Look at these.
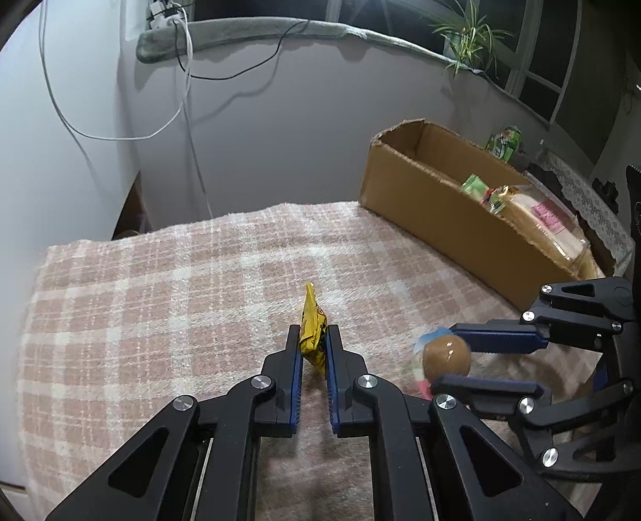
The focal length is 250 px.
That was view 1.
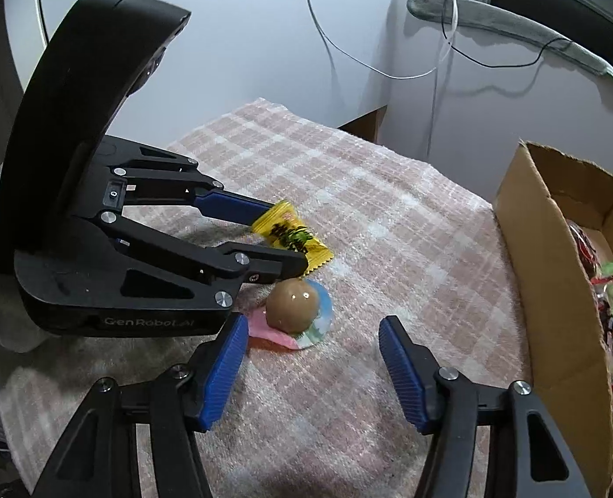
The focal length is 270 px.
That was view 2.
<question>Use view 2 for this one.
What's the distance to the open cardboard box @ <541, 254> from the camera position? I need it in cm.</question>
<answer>10.6</answer>
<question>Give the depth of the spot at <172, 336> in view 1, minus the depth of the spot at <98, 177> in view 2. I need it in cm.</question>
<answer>2.7</answer>
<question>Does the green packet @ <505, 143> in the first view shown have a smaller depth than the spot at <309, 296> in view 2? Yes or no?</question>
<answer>No.</answer>
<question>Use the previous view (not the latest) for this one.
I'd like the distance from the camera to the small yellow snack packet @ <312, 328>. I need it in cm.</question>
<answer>10.6</answer>
